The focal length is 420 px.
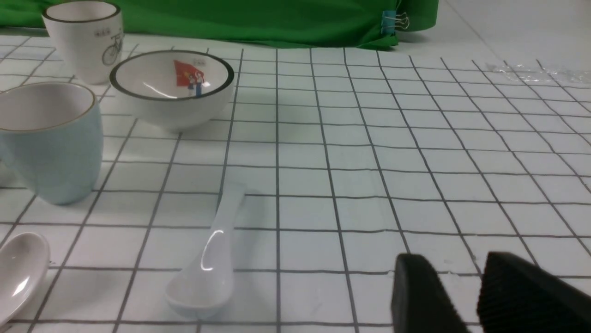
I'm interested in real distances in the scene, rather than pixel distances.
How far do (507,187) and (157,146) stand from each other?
33.1 centimetres

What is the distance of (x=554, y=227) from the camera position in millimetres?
350

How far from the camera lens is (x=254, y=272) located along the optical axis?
292 mm

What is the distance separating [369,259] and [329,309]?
2.14 inches

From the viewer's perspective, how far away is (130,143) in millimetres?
402

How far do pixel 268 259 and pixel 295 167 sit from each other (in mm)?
114

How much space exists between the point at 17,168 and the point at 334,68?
39.9 centimetres

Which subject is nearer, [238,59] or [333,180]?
[333,180]

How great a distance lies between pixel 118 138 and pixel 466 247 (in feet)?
1.076

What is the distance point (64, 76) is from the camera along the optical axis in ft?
1.621

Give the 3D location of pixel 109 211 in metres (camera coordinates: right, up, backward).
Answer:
(-0.152, -0.029, -0.327)

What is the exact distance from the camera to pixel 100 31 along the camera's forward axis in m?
0.439

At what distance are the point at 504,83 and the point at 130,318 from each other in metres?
0.541

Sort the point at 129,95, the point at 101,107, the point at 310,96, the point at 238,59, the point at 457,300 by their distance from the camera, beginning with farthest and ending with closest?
1. the point at 238,59
2. the point at 310,96
3. the point at 101,107
4. the point at 129,95
5. the point at 457,300

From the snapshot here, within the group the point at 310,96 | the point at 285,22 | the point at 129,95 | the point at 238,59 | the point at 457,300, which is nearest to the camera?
the point at 457,300

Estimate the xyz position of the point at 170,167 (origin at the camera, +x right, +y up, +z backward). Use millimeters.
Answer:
(-120, 6, -377)

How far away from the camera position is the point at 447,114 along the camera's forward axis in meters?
0.494

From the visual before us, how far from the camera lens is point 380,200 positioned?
0.363 metres

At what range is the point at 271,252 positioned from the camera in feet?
1.008

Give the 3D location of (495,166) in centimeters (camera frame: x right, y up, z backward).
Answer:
(18.9, 0.7, -41.5)

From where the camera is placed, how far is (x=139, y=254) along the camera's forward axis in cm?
29.7

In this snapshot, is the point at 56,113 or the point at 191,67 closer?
the point at 56,113

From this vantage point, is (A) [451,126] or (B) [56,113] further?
(A) [451,126]
